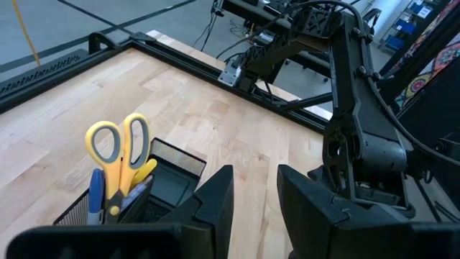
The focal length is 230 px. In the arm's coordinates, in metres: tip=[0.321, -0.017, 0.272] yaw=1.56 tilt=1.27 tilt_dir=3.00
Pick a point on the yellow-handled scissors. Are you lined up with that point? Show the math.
Yellow-handled scissors: at (120, 171)
Spot straight below the gripper: below the picture
Error right in the picture ≈ -0.084 m
Error up in the picture ≈ 0.106 m
Picture right, in the arm's axes = (cos(yaw), sin(yaw)) = (cos(1.56), sin(1.56)) = (0.011, 1.000)
Picture up, in the arm's axes = (-sin(yaw), cos(yaw)) = (-1.000, 0.011)
Move = error right × picture right + error up × picture up = -0.084 × (0.011, 1.000) + 0.106 × (-1.000, 0.011) = (-0.107, -0.083) m
New position = tip + move = (0.321, -0.017) + (-0.107, -0.083) = (0.214, -0.100) m
Distance to move = √((-0.107)² + (-0.083)²) = 0.135 m
Lined up (within 0.02 m)? 0.135 ≥ 0.02, so no
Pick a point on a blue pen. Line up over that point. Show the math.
Blue pen: at (96, 184)
Spot straight below the gripper: below the picture
Error right in the picture ≈ -0.100 m
Error up in the picture ≈ 0.080 m
Picture right, in the arm's axes = (cos(yaw), sin(yaw)) = (cos(1.56), sin(1.56)) = (0.011, 1.000)
Picture up, in the arm's axes = (-sin(yaw), cos(yaw)) = (-1.000, 0.011)
Move = error right × picture right + error up × picture up = -0.100 × (0.011, 1.000) + 0.080 × (-1.000, 0.011) = (-0.081, -0.099) m
New position = tip + move = (0.321, -0.017) + (-0.081, -0.099) = (0.240, -0.116) m
Distance to move = √((-0.081)² + (-0.099)²) = 0.128 m
Lined up already (within 0.02 m)? 0.128 ≥ 0.02, so no
